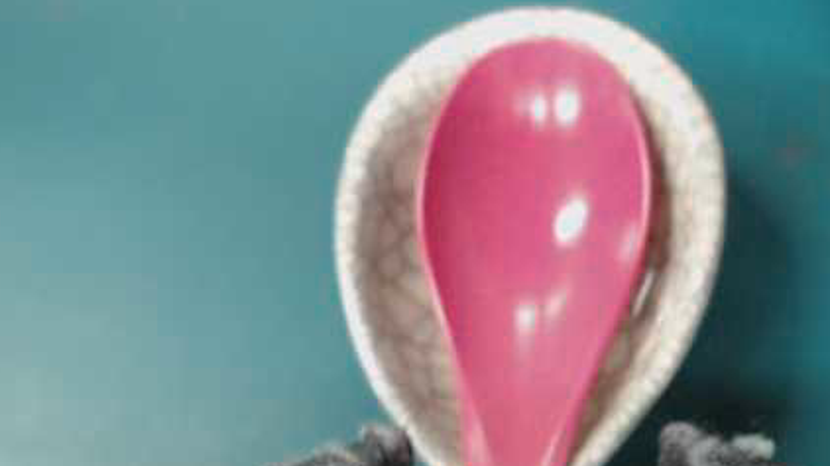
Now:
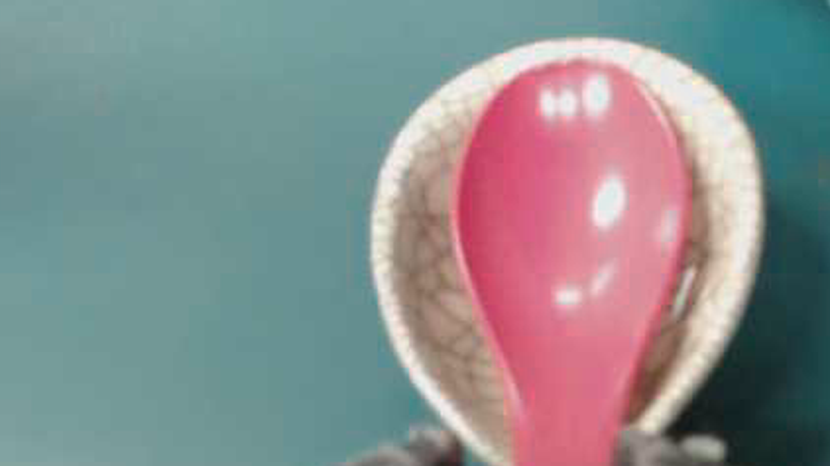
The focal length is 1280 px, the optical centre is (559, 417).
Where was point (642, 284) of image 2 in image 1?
[597, 310]
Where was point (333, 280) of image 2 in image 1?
[293, 240]
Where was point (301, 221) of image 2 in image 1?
[262, 170]
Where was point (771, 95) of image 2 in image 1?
[749, 57]
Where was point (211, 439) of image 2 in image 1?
[169, 410]
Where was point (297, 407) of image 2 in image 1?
[255, 381]
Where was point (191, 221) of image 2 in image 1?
[149, 162]
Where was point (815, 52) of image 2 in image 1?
[797, 8]
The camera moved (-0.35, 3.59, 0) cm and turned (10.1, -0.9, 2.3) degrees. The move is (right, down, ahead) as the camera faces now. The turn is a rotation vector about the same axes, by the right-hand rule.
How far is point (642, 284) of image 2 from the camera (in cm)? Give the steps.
Same point in image 1: (597, 310)
Lens distortion: small
Corrected for the turn = (597, 310) rotated by (-10.1, 0.9, -2.3) degrees = (617, 534)
Parallax in y = 534 - 284 = 250 px
Pixels from centre = 534 - 417 = 117 px
Depth = (focal length * move down - pixels from centre * move ahead) / parallax = (1280 * 3.59 - 117 * 0) / 250 = (4595.2 - 0) / 250 = 4595.2 / 250 = 18.4 cm
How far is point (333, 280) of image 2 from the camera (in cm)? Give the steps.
Same point in image 1: (293, 240)
Lens distortion: small
Corrected for the turn = (293, 240) rotated by (-10.1, 0.9, -2.3) degrees = (314, 477)
Parallax in y = 477 - 280 = 197 px
Pixels from centre = 477 - 417 = 60 px
Depth = (focal length * move down - pixels from centre * move ahead) / parallax = (1280 * 3.59 - 60 * 0) / 197 = (4595.2 - 0) / 197 = 4595.2 / 197 = 23.3 cm
